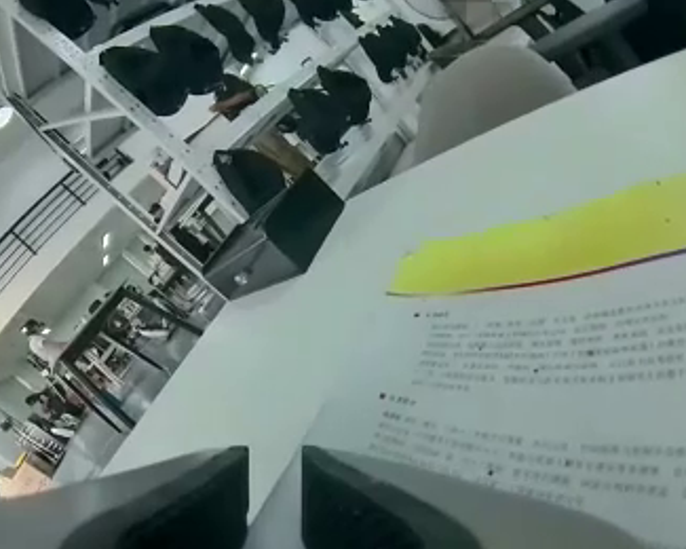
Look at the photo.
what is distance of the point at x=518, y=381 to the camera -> 128 millimetres
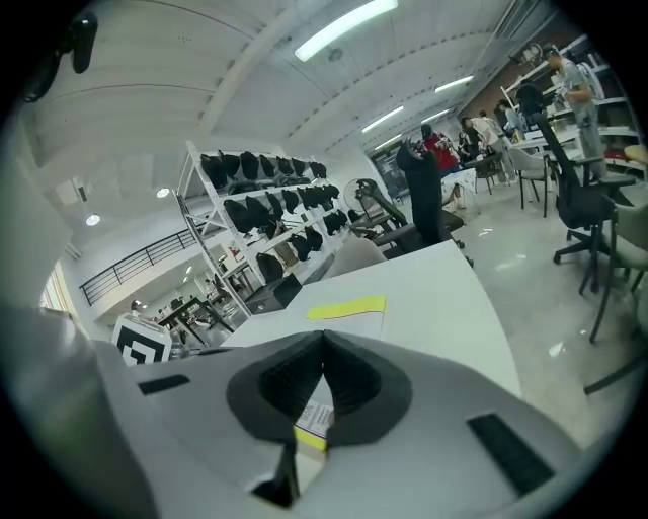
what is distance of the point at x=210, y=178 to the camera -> 813 millimetres
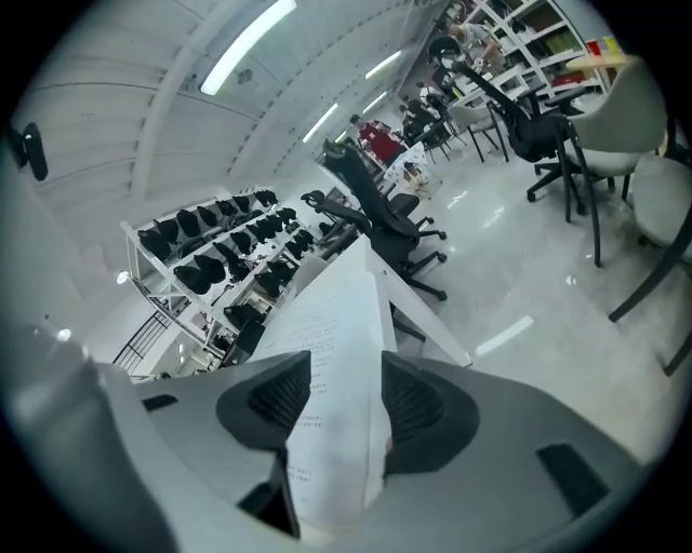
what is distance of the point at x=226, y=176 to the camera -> 2469 millimetres
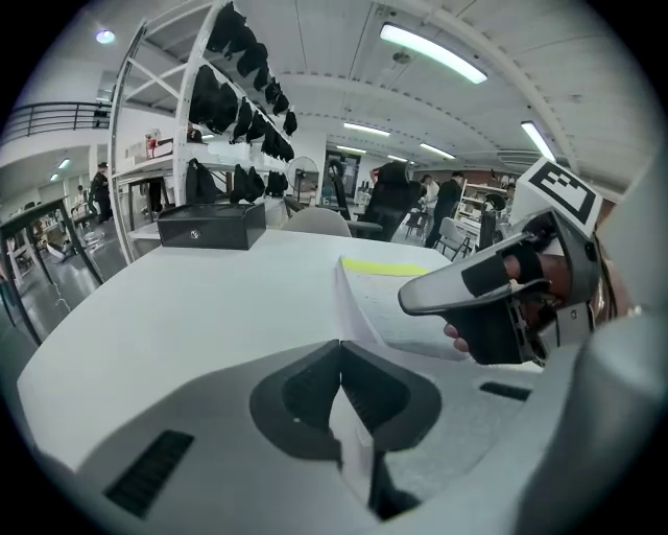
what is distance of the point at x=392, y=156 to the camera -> 4782 millimetres
